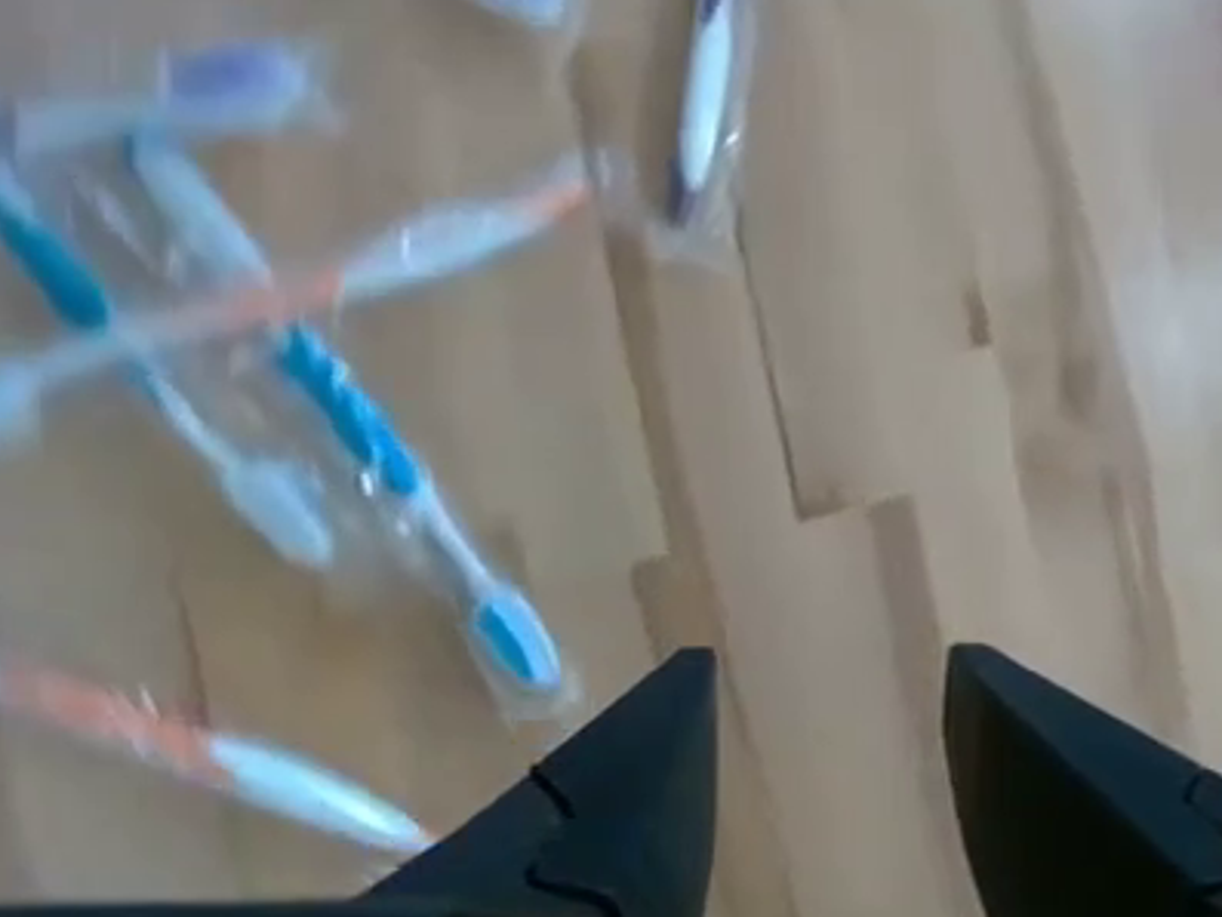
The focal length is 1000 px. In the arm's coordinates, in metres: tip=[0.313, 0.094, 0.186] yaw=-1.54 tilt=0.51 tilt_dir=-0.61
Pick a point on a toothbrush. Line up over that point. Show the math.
Toothbrush: pixel (247, 767)
Spot straight below the gripper: (581, 617)
Gap right in the image ~ -0.088 m
Gap up in the image ~ -0.038 m
Image right, in the arm's axes = (cos(yaw), sin(yaw)) = (cos(-1.54), sin(-1.54)) = (0.031, -1.000)
Image up, in the arm's axes = (-sin(yaw), cos(yaw)) = (1.000, 0.031)
Move = gap right * image right + gap up * image up = -0.088 * (0.031, -1.000) + (-0.038) * (1.000, 0.031) = (-0.041, 0.087) m
Target = tip + move = (0.313, 0.094) + (-0.041, 0.087) = (0.272, 0.181) m
Distance to move = sqrt((-0.041)**2 + 0.087**2) = 0.096 m
Already lined up (within 0.02 m)? 0.096 >= 0.02, so no
